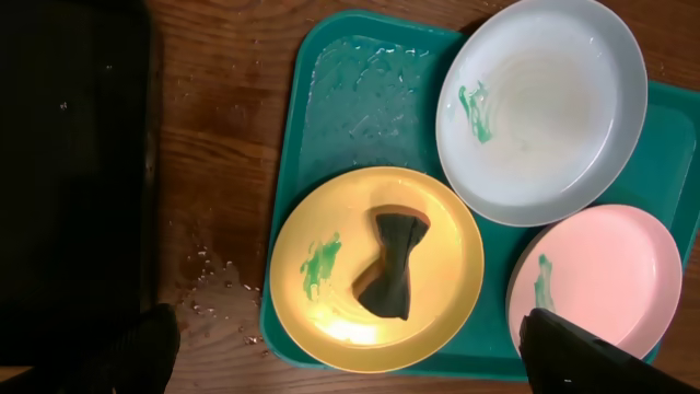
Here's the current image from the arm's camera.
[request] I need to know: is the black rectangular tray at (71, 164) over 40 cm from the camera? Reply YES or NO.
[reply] NO.
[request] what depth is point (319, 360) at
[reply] 31.2 cm.
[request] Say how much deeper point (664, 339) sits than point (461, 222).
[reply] 7.6 cm.
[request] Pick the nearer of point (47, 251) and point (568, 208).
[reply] Point (47, 251).
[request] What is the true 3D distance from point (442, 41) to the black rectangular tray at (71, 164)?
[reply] 30.7 cm.
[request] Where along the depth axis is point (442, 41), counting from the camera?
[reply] 28.8 cm.
